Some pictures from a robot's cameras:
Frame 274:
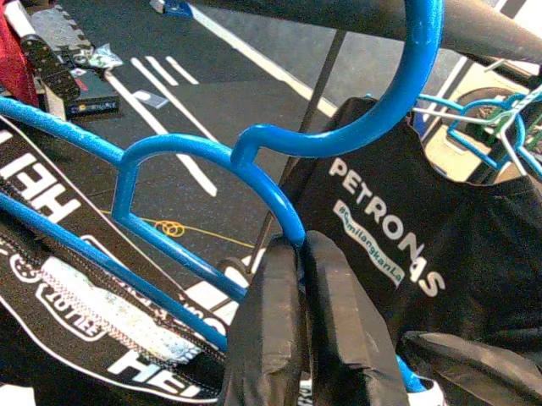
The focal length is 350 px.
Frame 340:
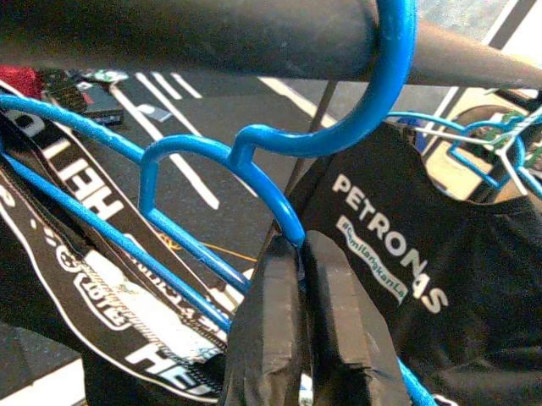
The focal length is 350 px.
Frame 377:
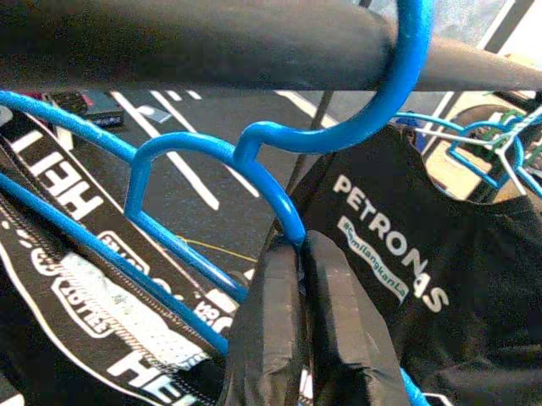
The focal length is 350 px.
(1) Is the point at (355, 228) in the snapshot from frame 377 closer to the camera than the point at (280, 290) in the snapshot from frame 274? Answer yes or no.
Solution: no
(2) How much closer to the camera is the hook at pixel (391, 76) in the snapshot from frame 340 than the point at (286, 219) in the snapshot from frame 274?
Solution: 2.2cm
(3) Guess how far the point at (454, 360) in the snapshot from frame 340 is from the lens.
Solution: approximately 45.2cm
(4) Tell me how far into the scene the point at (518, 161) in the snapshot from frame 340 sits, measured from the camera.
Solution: approximately 39.1cm
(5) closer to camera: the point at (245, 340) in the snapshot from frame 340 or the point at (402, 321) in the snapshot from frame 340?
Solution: the point at (245, 340) in the snapshot from frame 340
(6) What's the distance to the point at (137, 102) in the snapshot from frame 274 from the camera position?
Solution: approximately 149.8cm
